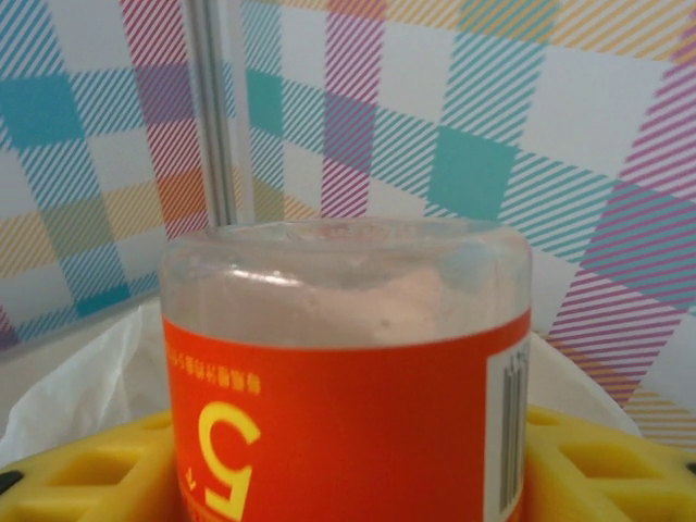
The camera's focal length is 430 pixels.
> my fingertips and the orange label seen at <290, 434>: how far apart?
The orange label seen at <290, 434> is 44mm away.
